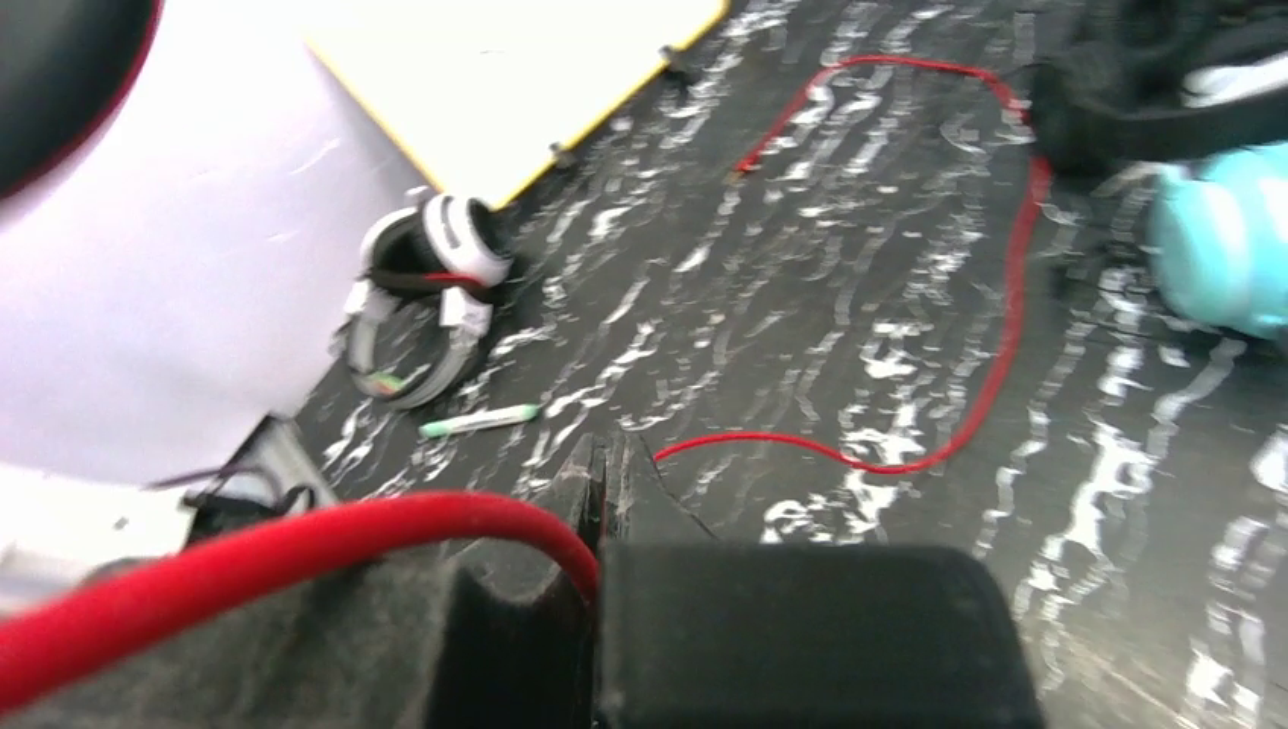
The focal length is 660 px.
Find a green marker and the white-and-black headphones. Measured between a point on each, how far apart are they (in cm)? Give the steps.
Green marker: pixel (494, 418), depth: about 55.8 cm
White-and-black headphones: pixel (436, 251), depth: about 59.1 cm
Difference in the image plane: about 15.9 cm
Depth difference = 59.1 - 55.8 = 3.3 cm
Total distance = sqrt(difference in the image plane^2 + depth difference^2) = sqrt(15.9^2 + 3.3^2) = 16.2 cm
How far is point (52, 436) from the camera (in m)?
0.64
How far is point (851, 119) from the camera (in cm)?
52.5
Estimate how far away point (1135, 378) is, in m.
0.33
